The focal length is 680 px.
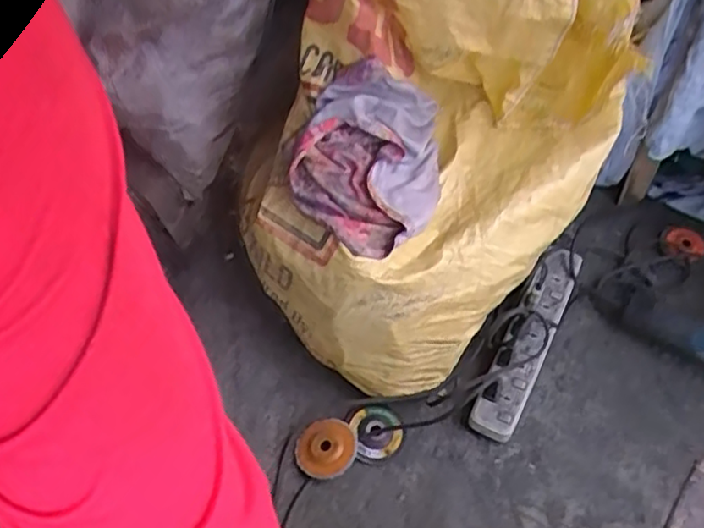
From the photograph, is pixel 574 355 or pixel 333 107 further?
pixel 574 355

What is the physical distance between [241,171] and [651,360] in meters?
0.709

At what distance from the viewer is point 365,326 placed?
2.927 ft

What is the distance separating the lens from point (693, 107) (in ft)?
3.514

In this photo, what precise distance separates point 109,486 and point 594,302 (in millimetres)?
1002

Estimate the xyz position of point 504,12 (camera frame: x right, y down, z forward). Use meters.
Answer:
(0.197, -0.324, 0.872)

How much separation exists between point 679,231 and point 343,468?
699mm

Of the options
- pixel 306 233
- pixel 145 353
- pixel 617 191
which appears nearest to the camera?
pixel 145 353

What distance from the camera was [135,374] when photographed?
234mm

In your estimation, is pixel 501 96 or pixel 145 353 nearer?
pixel 145 353

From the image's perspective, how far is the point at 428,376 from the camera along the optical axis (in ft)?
3.134

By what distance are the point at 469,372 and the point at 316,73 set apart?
49.0cm

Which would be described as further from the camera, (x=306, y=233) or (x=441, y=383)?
(x=441, y=383)

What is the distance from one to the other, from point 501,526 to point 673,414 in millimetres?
294

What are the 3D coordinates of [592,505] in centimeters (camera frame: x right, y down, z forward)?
(32.2, 32.3, 90.5)

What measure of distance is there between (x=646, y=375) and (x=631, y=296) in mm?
136

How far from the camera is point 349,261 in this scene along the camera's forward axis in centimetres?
85.3

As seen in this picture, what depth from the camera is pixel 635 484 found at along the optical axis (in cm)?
92.6

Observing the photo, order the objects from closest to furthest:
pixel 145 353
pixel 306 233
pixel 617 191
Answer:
pixel 145 353, pixel 306 233, pixel 617 191

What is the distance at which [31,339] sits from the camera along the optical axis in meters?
0.205

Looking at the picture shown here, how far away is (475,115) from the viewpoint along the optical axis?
1.050 m

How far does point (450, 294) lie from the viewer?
0.908 metres

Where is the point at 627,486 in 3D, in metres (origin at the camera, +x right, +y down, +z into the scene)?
(0.376, 0.303, 0.923)
